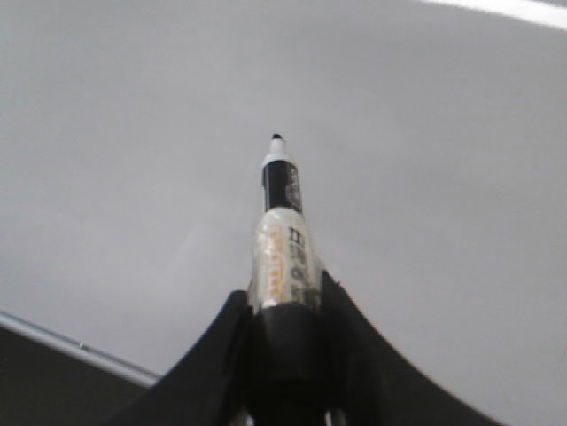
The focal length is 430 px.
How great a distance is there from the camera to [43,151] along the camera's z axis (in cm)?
34.8

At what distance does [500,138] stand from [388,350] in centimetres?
20.5

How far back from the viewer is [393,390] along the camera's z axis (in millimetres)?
70

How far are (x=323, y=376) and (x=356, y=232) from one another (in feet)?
0.679

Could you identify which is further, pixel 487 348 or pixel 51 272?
pixel 51 272

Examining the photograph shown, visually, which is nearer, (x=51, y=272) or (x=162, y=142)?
(x=162, y=142)

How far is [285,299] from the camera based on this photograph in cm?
10.2

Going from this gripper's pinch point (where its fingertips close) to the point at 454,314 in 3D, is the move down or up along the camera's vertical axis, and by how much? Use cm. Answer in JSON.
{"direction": "down", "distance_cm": 3.8}

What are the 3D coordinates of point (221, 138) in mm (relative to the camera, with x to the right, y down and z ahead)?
(-43, -43, 292)

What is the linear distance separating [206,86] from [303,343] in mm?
232

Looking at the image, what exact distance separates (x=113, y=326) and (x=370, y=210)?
248 millimetres

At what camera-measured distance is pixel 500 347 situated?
0.273m

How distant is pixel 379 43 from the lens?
0.836 ft

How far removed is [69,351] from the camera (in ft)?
1.298

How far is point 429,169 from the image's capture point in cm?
25.9

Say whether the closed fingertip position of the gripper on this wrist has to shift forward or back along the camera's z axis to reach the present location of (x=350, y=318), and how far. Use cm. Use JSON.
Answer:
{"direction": "back", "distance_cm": 2.4}

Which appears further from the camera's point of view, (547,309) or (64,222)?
(64,222)

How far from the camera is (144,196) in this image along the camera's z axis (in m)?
0.323

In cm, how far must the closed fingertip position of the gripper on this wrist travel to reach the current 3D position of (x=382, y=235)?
16.7

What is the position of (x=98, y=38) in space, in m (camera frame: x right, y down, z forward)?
(-0.131, -0.115, 0.306)

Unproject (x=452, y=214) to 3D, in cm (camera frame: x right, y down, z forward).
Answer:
(9.9, 0.7, 26.1)

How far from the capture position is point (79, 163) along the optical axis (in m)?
0.338

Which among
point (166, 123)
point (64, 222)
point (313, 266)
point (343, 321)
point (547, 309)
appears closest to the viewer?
point (343, 321)

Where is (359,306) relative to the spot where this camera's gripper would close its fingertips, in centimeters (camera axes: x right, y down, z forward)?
(4.8, 3.7, 17.2)

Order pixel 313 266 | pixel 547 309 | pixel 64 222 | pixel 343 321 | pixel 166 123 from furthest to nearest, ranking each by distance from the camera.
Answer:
1. pixel 64 222
2. pixel 166 123
3. pixel 547 309
4. pixel 313 266
5. pixel 343 321

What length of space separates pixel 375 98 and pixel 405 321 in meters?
0.143

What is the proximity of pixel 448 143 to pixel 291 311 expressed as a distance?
19.1 cm
